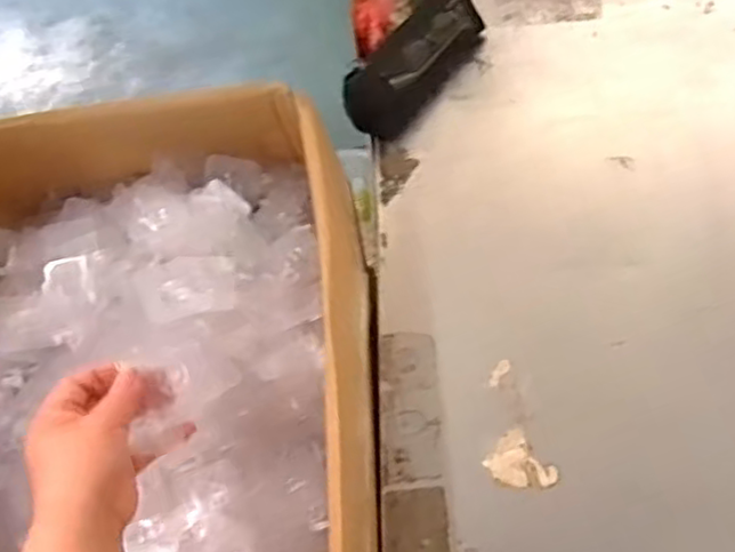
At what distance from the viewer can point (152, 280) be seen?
2.271ft

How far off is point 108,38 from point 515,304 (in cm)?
154.0

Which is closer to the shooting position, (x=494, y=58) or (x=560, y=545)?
(x=560, y=545)

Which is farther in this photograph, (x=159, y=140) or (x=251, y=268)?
(x=159, y=140)

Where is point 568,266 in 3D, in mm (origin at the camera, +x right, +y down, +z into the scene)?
(210, -9, 727)

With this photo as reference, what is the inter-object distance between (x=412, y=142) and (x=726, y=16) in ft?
1.34

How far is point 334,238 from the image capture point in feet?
2.16

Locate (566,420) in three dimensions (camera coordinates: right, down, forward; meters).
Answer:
(0.190, 0.135, 0.668)

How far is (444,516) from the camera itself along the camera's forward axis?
657 millimetres

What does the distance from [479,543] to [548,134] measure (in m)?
0.43

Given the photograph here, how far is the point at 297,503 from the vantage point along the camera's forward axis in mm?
685

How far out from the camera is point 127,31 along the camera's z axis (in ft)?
6.24

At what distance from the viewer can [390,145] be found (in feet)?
2.67

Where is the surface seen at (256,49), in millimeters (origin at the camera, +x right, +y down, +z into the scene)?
(-285, -616, 2059)

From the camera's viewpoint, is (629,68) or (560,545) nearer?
(560,545)

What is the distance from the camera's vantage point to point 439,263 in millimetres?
751

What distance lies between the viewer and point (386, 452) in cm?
68.5

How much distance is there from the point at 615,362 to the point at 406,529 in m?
0.25

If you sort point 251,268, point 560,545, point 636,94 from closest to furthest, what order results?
point 560,545, point 251,268, point 636,94

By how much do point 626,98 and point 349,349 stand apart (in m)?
0.43

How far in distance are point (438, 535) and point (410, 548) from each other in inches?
1.07

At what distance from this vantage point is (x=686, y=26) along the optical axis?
816mm

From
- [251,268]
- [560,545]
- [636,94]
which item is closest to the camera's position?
[560,545]
